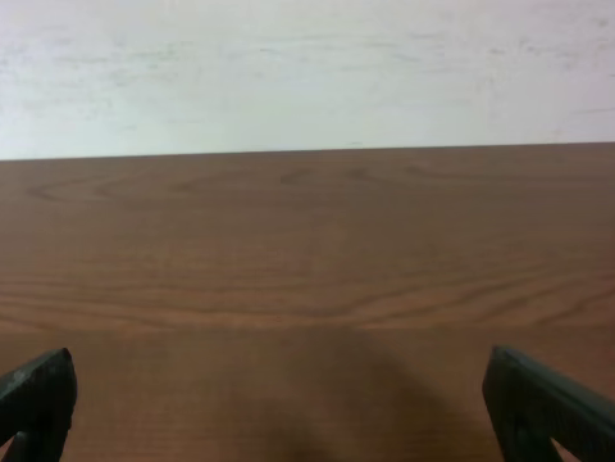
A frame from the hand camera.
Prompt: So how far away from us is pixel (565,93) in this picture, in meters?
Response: 0.574

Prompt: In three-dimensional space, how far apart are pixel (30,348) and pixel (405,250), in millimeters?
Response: 336

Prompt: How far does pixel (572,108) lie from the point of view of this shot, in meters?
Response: 0.587

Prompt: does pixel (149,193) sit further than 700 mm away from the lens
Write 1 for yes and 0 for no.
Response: 0

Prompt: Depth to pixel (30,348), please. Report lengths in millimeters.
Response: 307

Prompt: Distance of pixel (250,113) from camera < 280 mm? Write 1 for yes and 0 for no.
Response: 0

